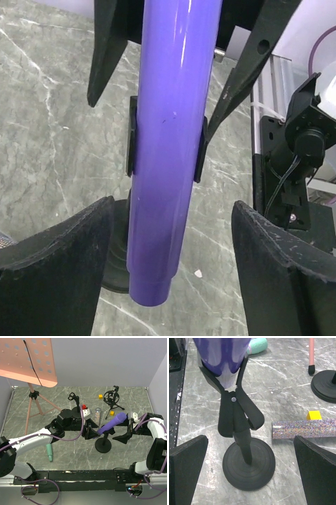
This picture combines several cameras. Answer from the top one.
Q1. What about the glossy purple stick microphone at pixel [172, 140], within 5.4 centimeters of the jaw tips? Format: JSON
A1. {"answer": true}

